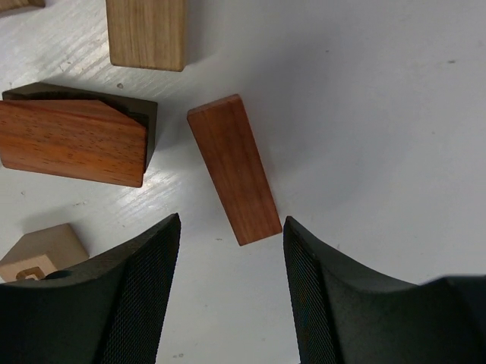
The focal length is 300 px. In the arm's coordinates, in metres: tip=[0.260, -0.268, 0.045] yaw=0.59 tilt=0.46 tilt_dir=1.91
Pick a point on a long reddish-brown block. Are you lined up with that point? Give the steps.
Long reddish-brown block: at (234, 168)
Going straight down, the gripper lands at: (226, 195)
Gap right in the picture ≈ 0.004 m
Gap up in the picture ≈ 0.017 m
Picture right, in the arm's axes = (cos(yaw), sin(yaw)) = (cos(0.59), sin(0.59)) = (0.831, 0.556)
Picture up, in the arm's axes = (-sin(yaw), cos(yaw)) = (-0.556, 0.831)
Move = gap right × picture right + gap up × picture up = 0.004 × (0.831, 0.556) + 0.017 × (-0.556, 0.831) = (-0.006, 0.016) m
Goal = tip + move = (0.260, -0.268) + (-0.006, 0.016) = (0.254, -0.252) m
Length of the move = √((-0.006)² + 0.016²) = 0.017 m
Lined up (within 0.02 m)? 0.017 < 0.02, so yes
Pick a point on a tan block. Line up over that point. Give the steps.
Tan block: at (146, 34)
Going straight down, the gripper lands at: (226, 195)
Gap right in the picture ≈ -0.032 m
Gap up in the picture ≈ 0.083 m
Picture right, in the arm's axes = (cos(yaw), sin(yaw)) = (cos(0.59), sin(0.59)) = (0.831, 0.556)
Picture up, in the arm's axes = (-sin(yaw), cos(yaw)) = (-0.556, 0.831)
Move = gap right × picture right + gap up × picture up = -0.032 × (0.831, 0.556) + 0.083 × (-0.556, 0.831) = (-0.073, 0.051) m
Goal = tip + move = (0.260, -0.268) + (-0.073, 0.051) = (0.187, -0.217) m
Length of the move = √((-0.073)² + 0.051²) = 0.089 m
Lined up before the move (within 0.02 m)? 0.089 ≥ 0.02, so no
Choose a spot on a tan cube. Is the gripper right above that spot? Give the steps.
Tan cube: at (42, 251)
Going straight down, the gripper lands at: (226, 195)
Gap right in the picture ≈ -0.104 m
Gap up in the picture ≈ -0.026 m
Picture right, in the arm's axes = (cos(yaw), sin(yaw)) = (cos(0.59), sin(0.59)) = (0.831, 0.556)
Picture up, in the arm's axes = (-sin(yaw), cos(yaw)) = (-0.556, 0.831)
Move = gap right × picture right + gap up × picture up = -0.104 × (0.831, 0.556) + (-0.026) × (-0.556, 0.831) = (-0.072, -0.079) m
Goal = tip + move = (0.260, -0.268) + (-0.072, -0.079) = (0.188, -0.347) m
Length of the move = √((-0.072)² + (-0.079)²) = 0.107 m
Lined up (within 0.02 m)? 0.107 ≥ 0.02, so no
